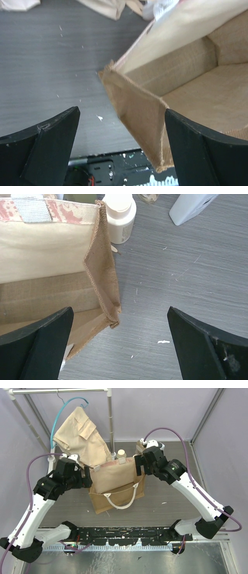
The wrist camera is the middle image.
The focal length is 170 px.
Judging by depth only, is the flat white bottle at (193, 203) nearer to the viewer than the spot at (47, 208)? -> No.
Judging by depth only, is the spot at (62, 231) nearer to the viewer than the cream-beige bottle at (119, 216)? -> Yes.
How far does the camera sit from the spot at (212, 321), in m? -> 0.439 m.
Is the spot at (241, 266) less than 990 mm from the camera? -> Yes.
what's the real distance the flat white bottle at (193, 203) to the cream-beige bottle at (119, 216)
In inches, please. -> 6.2 in.
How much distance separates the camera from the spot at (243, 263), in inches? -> 17.7 in.
